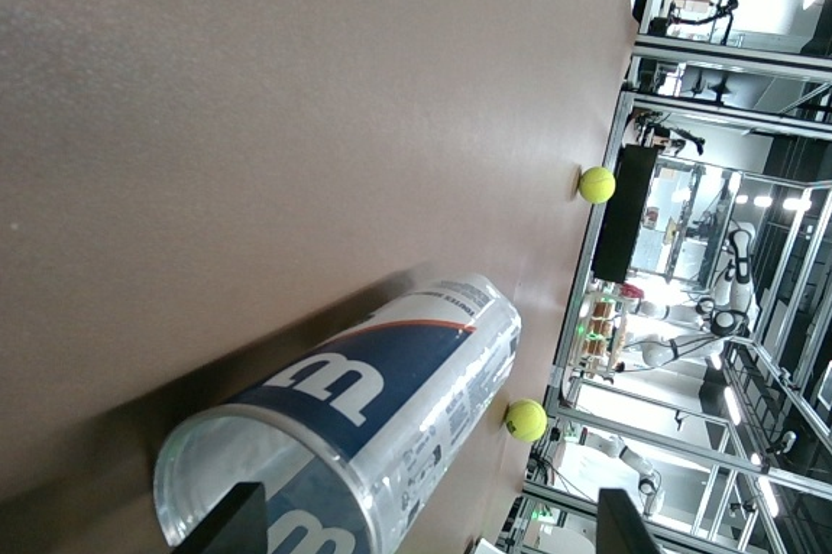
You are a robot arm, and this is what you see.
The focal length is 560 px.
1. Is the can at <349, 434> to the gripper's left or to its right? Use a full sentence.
Horizontally, the can at <349, 434> is offset from the gripper to the left.
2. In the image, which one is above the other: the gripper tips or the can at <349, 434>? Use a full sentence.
The can at <349, 434> appears above the gripper tips in the image.
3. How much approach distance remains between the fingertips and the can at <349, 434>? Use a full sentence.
In the gripper's forward direction, the gap from the tips to the can at <349, 434> measures 0.5 cm.
